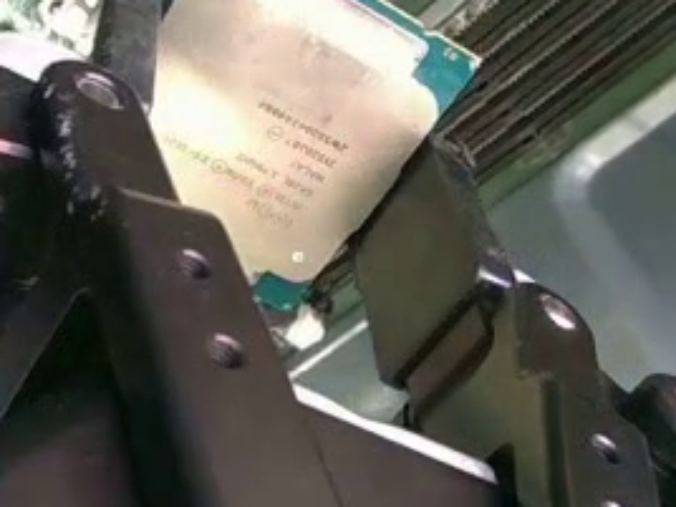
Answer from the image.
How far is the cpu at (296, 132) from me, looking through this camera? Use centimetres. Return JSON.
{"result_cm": 14.6}

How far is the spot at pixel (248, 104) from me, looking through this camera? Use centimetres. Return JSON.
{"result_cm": 14.2}

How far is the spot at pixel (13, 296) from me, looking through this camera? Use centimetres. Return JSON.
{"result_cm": 10.6}

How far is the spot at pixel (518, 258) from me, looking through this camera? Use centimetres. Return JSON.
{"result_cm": 26.6}

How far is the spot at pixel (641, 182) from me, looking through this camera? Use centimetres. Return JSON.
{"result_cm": 26.0}

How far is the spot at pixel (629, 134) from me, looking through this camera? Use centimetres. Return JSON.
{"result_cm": 27.4}

